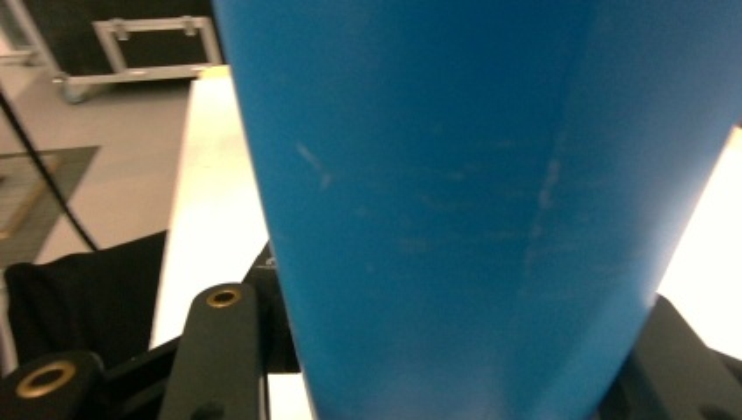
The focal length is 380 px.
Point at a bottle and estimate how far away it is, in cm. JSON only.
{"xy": [455, 202], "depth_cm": 4.0}
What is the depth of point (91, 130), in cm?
161.1
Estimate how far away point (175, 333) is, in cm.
21.2
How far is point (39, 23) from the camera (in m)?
1.515
